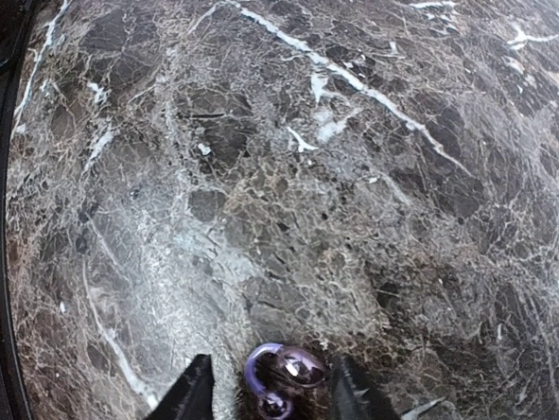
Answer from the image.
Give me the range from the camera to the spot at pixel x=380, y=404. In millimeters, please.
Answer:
66 mm
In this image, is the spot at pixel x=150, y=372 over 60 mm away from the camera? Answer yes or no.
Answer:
Yes
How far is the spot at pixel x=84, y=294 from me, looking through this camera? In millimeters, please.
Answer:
129 mm
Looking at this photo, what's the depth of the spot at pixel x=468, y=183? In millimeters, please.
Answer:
129 mm
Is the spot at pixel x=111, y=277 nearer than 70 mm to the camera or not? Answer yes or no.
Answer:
No
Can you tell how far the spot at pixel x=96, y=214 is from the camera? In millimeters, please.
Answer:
144 mm
